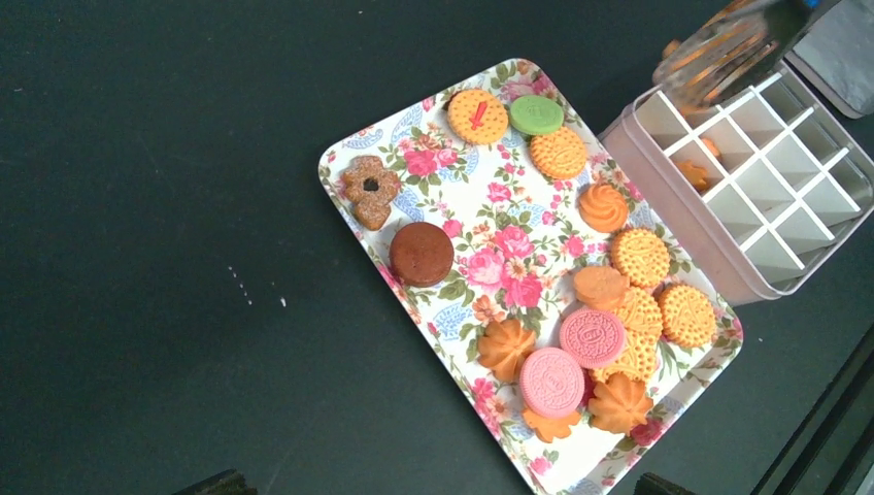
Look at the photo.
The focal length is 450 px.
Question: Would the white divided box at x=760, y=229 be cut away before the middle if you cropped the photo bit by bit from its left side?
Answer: no

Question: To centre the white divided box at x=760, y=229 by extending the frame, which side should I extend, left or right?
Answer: right

